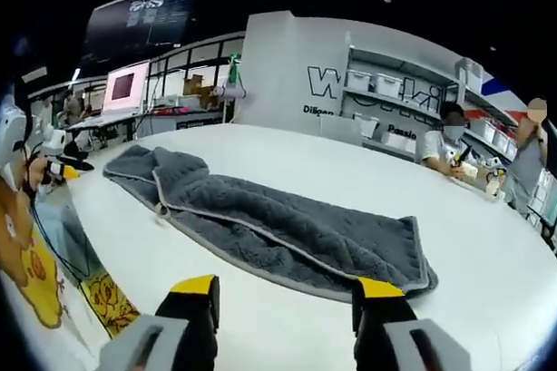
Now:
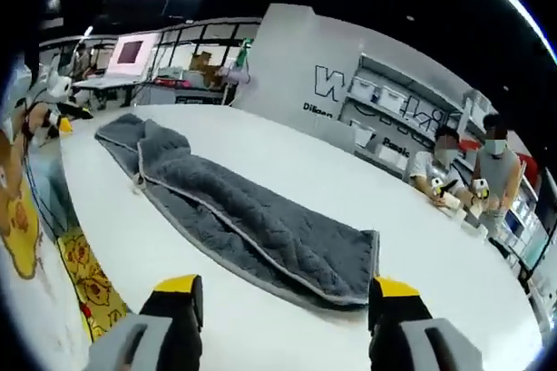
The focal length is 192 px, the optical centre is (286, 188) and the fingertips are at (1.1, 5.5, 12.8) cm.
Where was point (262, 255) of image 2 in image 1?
[314, 262]
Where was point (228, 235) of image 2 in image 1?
[274, 250]
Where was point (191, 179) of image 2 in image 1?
[221, 199]
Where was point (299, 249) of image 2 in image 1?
[352, 249]
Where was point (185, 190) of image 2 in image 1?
[215, 211]
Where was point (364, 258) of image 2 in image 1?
[408, 245]
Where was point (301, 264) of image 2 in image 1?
[357, 263]
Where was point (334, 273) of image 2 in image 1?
[389, 266]
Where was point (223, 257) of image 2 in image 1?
[273, 273]
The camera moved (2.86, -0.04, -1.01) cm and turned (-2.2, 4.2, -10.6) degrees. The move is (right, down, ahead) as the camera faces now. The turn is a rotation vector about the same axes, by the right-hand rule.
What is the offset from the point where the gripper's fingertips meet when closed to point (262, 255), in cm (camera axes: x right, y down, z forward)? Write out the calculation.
In image 1: (314, 262)
Lens distortion: too large to triangulate
Depth by eye: about 20.8 cm
Right of the camera: about -2.8 cm
Down from the camera: about 7.7 cm
From the fingertips = (right, down, depth) - fingertips = (-2.8, 7.7, 20.8) - (1.1, 5.5, 12.8) = (-3.9, 2.2, 8.0) cm
If I closed now, would that point be between the fingertips? no
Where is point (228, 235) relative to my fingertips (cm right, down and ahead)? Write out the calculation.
In image 1: (274, 250)
Lens distortion: too large to triangulate
Depth by eye: about 21.5 cm
Right of the camera: about -7.0 cm
Down from the camera: about 5.6 cm
From the fingertips = (right, down, depth) - fingertips = (-7.0, 5.6, 21.5) - (1.1, 5.5, 12.8) = (-8.1, 0.1, 8.7) cm
If I closed now, would that point be between the fingertips? no
